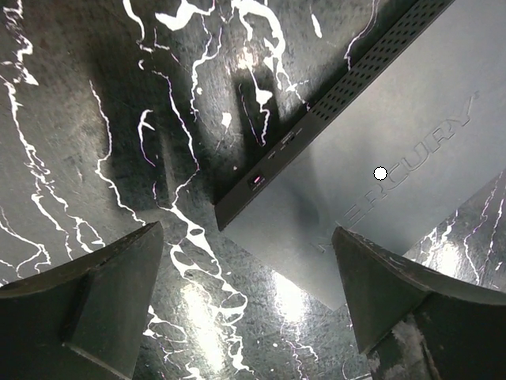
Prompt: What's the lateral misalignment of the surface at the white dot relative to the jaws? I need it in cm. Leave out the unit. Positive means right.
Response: 6.5

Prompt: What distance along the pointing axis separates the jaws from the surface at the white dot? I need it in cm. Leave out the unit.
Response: 2.5

